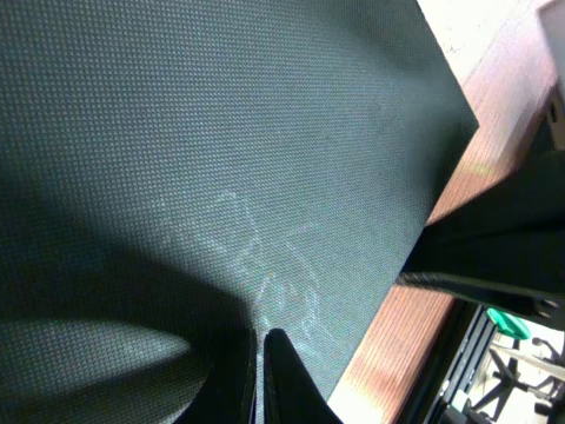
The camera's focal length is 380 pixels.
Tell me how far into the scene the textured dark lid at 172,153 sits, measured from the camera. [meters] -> Roughly 0.076 meters.
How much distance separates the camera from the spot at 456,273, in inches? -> The spot at 456,273 sits about 5.3 inches away.
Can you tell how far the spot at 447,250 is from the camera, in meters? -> Looks like 0.139 meters.
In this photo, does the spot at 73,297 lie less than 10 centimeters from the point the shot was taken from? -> Yes.
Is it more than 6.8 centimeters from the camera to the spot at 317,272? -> Yes.
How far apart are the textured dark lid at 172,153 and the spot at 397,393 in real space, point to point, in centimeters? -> I'd say 31.5 centimeters.
